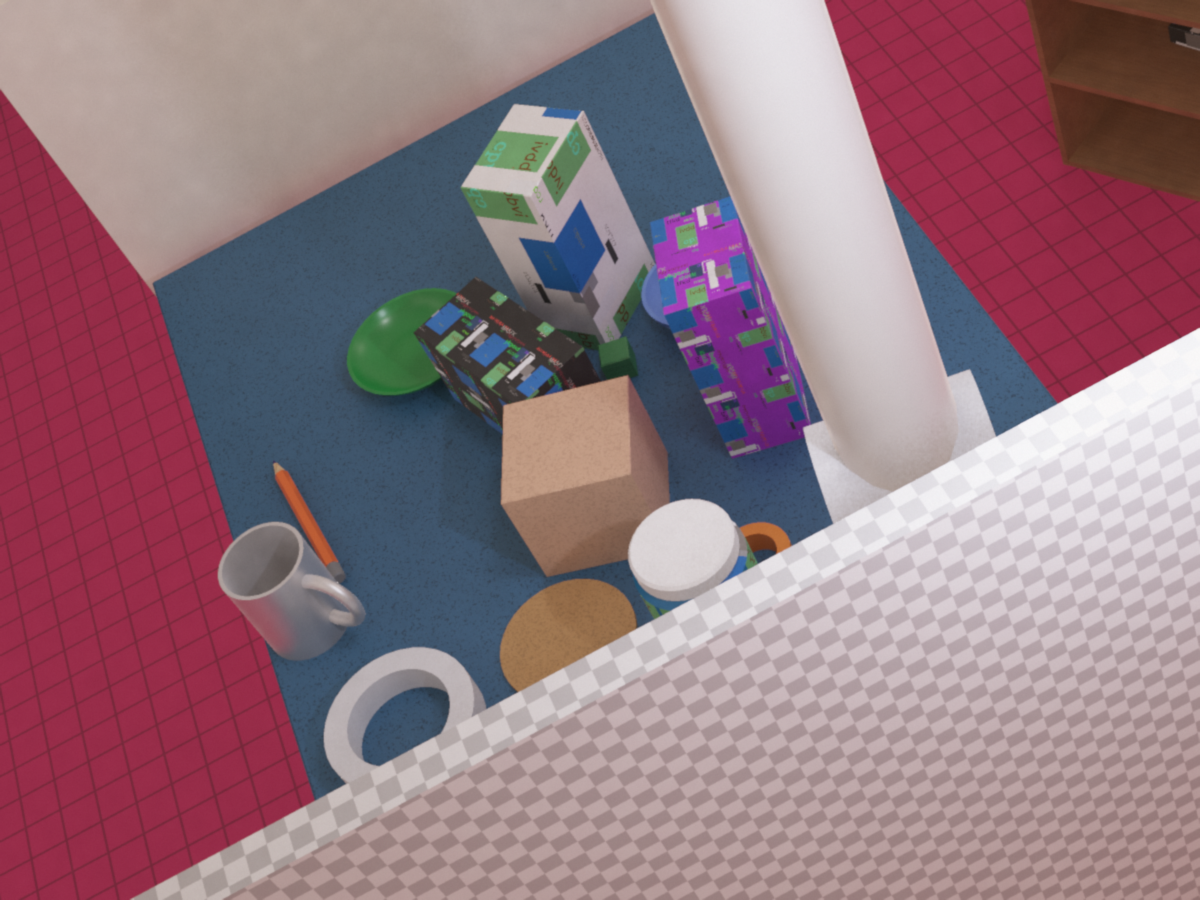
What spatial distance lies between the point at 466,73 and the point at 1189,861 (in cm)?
105.5

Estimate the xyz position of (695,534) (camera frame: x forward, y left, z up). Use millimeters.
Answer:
(1243, -59, -52)

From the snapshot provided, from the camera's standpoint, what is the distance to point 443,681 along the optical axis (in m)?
1.38

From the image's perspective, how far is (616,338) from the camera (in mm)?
1553

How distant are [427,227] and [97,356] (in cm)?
153.5

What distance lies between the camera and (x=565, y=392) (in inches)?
55.62

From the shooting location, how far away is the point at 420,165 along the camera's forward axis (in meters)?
1.77

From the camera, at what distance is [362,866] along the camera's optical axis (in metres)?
0.76

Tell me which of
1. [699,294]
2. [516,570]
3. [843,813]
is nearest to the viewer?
[843,813]

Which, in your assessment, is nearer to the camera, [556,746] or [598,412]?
[556,746]

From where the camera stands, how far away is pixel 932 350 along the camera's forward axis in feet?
3.48

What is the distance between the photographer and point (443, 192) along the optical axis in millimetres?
1736

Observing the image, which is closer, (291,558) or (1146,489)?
(1146,489)

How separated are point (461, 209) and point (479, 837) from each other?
1.01m

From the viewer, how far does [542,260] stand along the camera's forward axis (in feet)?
4.87

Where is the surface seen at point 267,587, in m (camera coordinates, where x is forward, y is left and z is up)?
(1.484, 0.244, -0.101)

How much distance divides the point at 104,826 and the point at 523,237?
1.36 m
